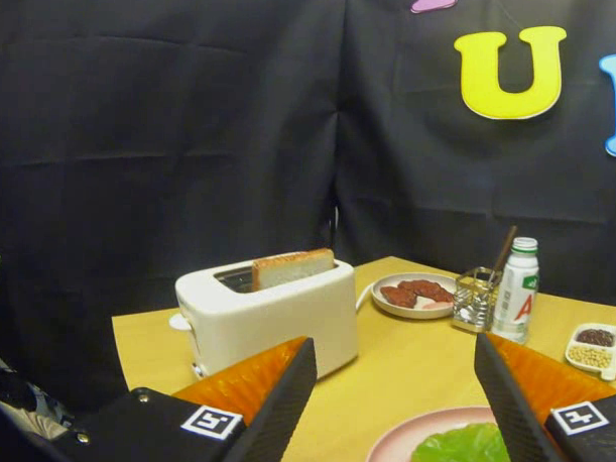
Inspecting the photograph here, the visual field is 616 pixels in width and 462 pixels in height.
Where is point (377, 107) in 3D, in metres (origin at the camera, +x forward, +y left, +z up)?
(0.976, -0.207, 0.455)

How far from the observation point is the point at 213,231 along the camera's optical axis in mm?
956

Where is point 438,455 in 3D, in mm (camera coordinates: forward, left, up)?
(229, -101, -253)

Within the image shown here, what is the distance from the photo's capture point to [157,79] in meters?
0.79

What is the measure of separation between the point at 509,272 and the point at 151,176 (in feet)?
2.88

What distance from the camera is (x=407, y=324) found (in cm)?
55.2

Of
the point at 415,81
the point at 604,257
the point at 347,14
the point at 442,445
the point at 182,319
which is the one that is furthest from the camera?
the point at 347,14

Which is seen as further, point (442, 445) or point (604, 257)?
point (604, 257)

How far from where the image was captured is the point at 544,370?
90 millimetres

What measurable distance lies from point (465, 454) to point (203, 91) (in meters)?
1.06

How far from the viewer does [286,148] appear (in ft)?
3.40

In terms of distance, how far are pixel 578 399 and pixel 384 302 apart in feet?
1.76

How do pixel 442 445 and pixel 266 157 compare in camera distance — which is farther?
pixel 266 157

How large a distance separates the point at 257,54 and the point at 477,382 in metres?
1.11

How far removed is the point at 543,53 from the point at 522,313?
72.8 cm

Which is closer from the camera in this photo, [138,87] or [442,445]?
[442,445]

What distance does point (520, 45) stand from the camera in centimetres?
59.7

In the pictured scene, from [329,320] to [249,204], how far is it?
675 mm

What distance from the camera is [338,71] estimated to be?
1079 millimetres

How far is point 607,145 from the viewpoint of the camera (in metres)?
0.48

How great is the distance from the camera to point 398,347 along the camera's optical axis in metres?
0.48

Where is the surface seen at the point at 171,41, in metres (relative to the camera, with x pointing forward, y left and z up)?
(0.771, 0.457, 0.608)

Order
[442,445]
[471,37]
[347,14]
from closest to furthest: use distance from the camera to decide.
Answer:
[442,445] → [471,37] → [347,14]
